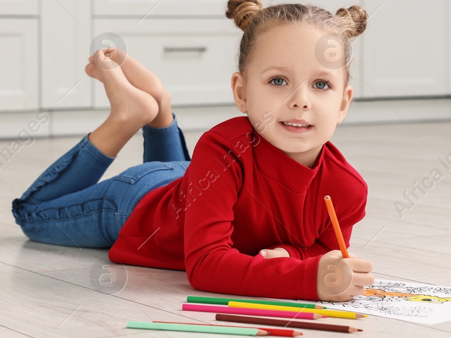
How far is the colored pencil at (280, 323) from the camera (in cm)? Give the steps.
Edge pixels: (214, 316), (361, 330)
Real size across the view ≈ 15.2 cm
Size in pixels = √((361 − 214)² + (330 − 316)²) = 148 px
Focal length ≈ 1000 px
Distance = focal length × real size / size in pixels = 1000 × 15.2 / 148 = 102.7 cm
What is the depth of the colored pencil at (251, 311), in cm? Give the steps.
Edge pixels: (182, 306), (320, 317)
Real size across the view ≈ 14.8 cm
Size in pixels = √((320 − 182)² + (317 − 306)²) = 138 px
Distance = focal length × real size / size in pixels = 1000 × 14.8 / 138 = 107.2 cm
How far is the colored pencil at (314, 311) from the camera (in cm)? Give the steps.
Edge pixels: (228, 305), (366, 316)
Real size across the view ≈ 14.9 cm
Size in pixels = √((366 − 228)² + (316 − 305)²) = 138 px
Distance = focal length × real size / size in pixels = 1000 × 14.9 / 138 = 108.0 cm
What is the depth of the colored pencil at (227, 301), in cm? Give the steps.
Edge pixels: (186, 298), (317, 306)
Real size across the view ≈ 14.8 cm
Size in pixels = √((317 − 186)² + (306 − 298)²) = 131 px
Distance = focal length × real size / size in pixels = 1000 × 14.8 / 131 = 113.0 cm
